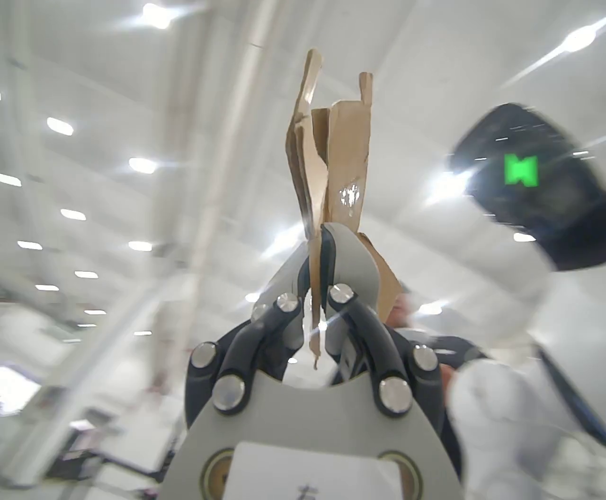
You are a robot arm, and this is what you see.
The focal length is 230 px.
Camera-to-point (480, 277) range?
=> 329 cm
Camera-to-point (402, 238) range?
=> 323 cm
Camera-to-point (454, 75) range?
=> 226 cm
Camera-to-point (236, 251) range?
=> 403 cm
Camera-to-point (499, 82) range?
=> 222 cm
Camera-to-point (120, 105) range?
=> 283 cm
